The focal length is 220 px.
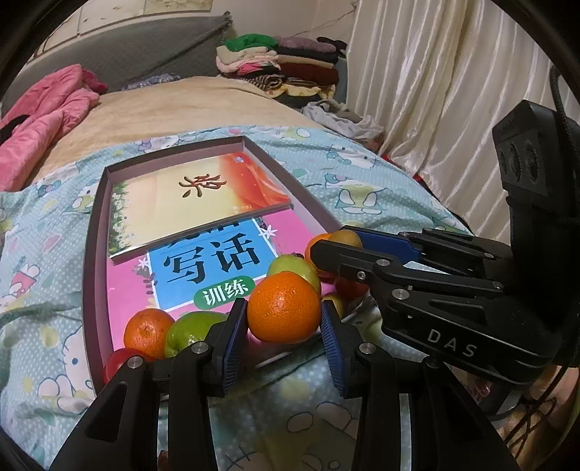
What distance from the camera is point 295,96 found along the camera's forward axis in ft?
4.282

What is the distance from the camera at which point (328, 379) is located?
143mm

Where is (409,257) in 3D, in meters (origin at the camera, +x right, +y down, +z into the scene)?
(0.080, 0.006, 0.128)

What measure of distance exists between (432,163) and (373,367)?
59.43 inches

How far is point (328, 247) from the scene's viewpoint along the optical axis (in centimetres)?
12.8

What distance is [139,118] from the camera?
1.517ft

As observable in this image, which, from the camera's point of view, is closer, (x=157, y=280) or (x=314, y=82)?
(x=157, y=280)

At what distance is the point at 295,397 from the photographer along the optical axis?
0.130 metres

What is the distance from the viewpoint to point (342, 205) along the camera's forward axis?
10.52 inches

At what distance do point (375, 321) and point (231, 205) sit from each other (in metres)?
0.182

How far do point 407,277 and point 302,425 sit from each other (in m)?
0.121

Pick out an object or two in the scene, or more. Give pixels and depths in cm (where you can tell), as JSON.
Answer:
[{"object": "green apple", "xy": [187, 329], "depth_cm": 10.1}, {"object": "large orange", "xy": [282, 315], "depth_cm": 10.2}, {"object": "red fruit", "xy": [119, 361]}, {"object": "shallow purple-walled box", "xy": [91, 261]}]

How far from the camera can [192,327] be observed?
0.333ft

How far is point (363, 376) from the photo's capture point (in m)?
0.064

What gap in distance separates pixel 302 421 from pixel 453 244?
0.515 feet

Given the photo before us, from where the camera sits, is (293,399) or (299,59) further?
(299,59)

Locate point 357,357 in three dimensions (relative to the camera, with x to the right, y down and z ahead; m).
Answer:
(0.026, 0.040, 0.072)

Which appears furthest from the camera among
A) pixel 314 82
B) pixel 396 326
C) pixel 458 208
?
pixel 314 82
